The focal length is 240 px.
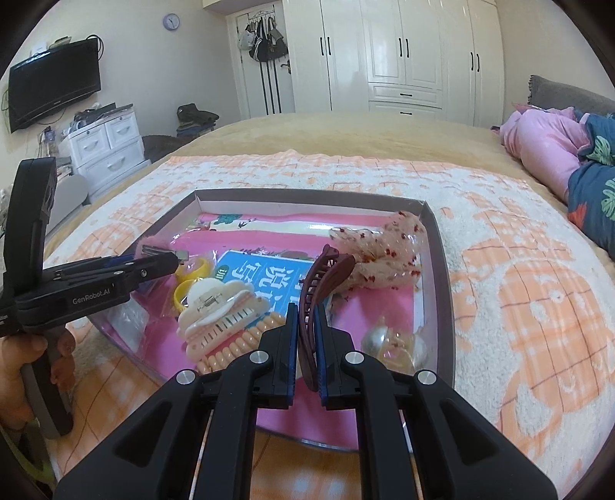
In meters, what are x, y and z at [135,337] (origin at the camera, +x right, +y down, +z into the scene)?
(-0.143, 0.071, 0.151)

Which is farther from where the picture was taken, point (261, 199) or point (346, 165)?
point (346, 165)

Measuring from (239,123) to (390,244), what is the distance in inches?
54.02

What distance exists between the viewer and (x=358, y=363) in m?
0.07

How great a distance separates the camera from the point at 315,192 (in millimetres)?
257

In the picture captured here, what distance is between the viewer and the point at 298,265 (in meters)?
0.21

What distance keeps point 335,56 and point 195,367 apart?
2.64 metres

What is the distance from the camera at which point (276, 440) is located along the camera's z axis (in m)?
0.11

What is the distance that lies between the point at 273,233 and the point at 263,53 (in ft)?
10.38

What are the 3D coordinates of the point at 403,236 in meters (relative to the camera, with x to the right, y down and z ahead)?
(0.076, -0.013, 0.174)

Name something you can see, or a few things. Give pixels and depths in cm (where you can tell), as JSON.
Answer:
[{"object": "sheer dotted bow", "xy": [385, 254], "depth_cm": 17.2}, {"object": "maroon banana clip", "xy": [318, 282], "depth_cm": 14.1}, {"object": "beige spiral hair tie", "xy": [235, 343]}]

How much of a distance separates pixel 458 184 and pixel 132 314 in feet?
1.60

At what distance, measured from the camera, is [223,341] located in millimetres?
143

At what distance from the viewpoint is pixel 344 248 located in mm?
188

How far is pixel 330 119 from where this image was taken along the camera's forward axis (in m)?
0.98

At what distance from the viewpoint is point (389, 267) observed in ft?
0.55

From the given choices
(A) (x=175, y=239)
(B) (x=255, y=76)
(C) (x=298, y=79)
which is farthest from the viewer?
(B) (x=255, y=76)

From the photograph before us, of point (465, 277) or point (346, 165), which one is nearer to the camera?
point (465, 277)
